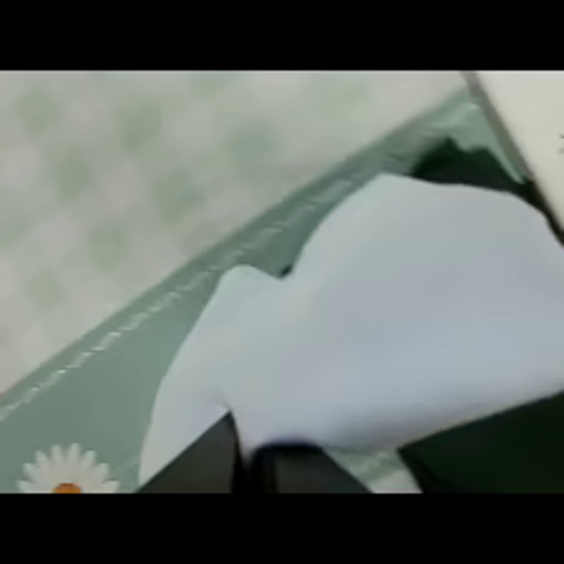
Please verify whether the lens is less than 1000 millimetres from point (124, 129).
Yes
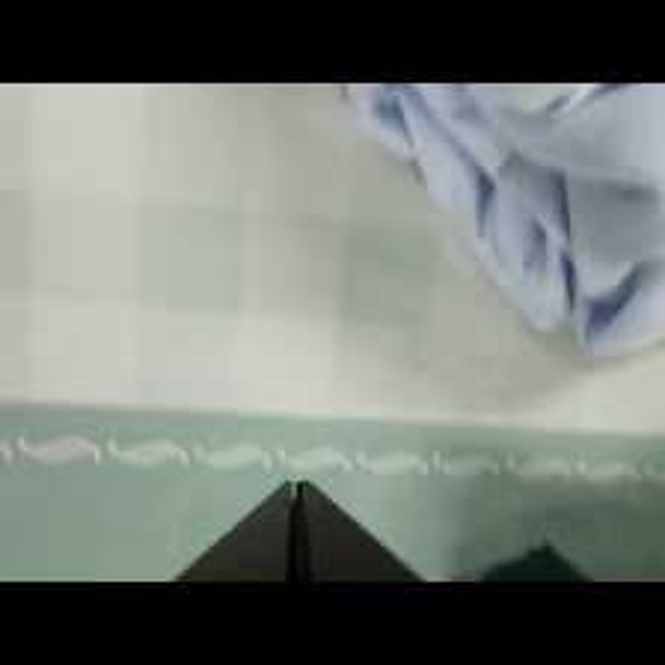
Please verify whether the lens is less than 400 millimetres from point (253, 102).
Yes
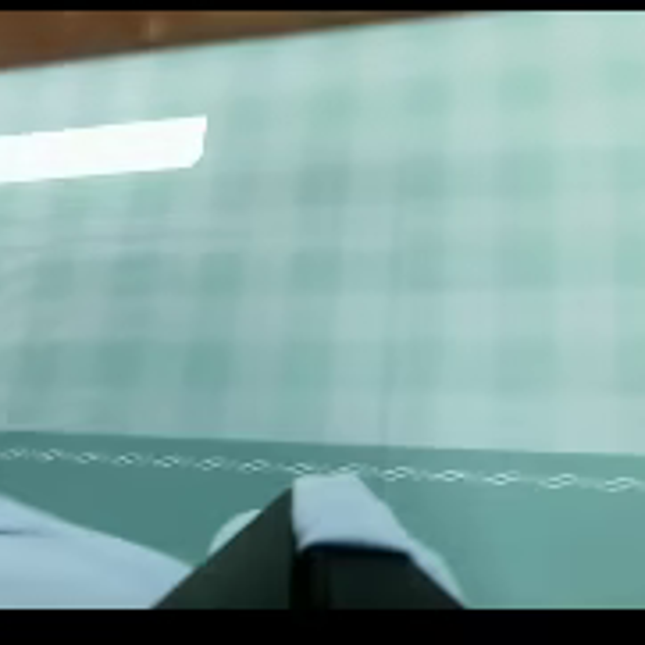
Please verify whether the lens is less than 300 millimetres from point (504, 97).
No
